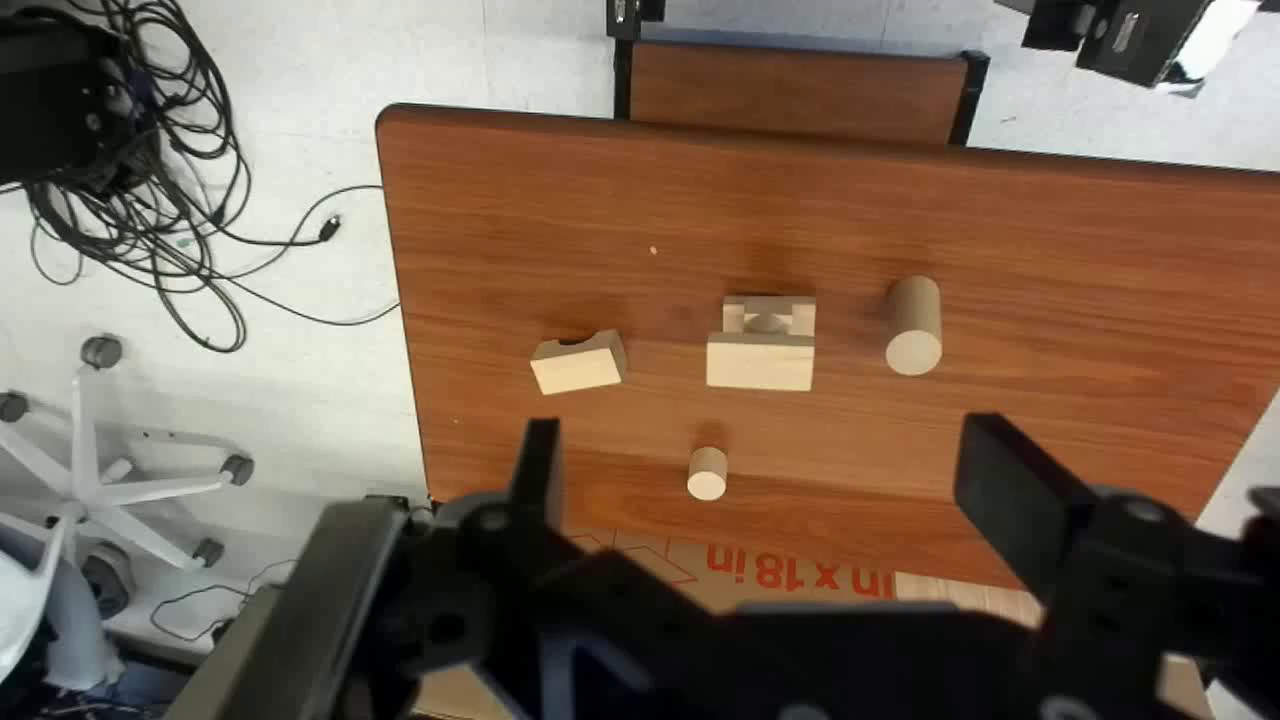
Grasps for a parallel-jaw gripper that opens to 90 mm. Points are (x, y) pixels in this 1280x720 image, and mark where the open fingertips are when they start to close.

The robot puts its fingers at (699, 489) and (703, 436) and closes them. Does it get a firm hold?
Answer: Yes

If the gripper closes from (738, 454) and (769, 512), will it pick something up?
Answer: No

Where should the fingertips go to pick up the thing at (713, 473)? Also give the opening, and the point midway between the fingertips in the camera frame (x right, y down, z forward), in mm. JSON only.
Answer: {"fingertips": [[679, 459], [739, 469]], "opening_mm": 48, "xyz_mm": [54, 81, 581]}

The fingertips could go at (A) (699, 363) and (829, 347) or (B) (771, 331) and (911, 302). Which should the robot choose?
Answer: A

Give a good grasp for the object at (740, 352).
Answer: [[696, 339], [828, 345]]

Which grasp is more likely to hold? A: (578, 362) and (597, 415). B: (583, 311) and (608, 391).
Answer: B

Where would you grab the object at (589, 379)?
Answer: [[544, 318], [601, 392]]

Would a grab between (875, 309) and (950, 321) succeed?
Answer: Yes

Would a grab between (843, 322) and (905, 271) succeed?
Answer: No

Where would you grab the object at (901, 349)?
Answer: [[870, 313], [949, 336]]

